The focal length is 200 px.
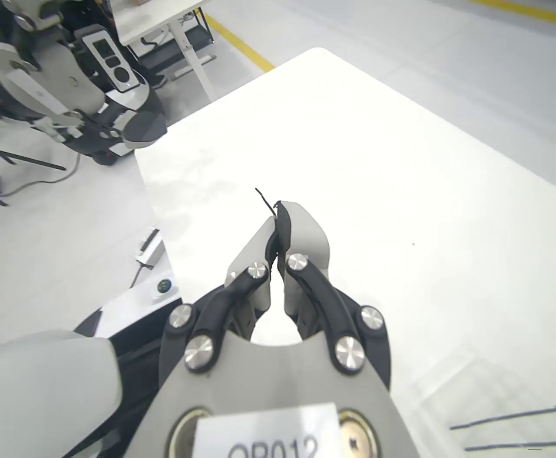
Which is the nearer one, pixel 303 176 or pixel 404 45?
pixel 303 176

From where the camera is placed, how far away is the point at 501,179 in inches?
12.06

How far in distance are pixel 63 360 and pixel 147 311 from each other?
29.6cm

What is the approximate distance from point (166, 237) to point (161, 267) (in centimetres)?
77.0

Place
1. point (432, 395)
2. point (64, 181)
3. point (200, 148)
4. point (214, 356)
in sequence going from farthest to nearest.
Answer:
point (64, 181), point (200, 148), point (432, 395), point (214, 356)

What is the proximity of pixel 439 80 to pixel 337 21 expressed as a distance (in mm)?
1012

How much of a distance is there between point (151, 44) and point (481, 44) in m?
2.311

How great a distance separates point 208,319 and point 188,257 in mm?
341

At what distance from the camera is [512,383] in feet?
0.726

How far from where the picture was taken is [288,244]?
0.324ft

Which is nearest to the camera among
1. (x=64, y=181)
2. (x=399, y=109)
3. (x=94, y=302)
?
(x=399, y=109)

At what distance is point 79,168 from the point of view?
1.433 metres

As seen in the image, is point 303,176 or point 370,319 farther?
point 303,176

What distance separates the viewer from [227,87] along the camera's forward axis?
5.100 ft

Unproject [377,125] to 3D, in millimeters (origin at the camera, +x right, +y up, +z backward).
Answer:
(176, 180, -389)

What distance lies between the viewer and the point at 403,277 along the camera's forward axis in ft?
0.932

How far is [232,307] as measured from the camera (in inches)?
2.79

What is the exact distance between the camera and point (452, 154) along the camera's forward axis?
338mm

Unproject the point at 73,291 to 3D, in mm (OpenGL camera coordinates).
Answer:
(-1193, -421, -1059)

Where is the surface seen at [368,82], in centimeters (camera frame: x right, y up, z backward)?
(17.2, 29.5, -42.8)

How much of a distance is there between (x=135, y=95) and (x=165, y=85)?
2.253 feet

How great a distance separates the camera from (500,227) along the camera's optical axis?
0.932 feet

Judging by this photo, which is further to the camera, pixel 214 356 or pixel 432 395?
pixel 432 395
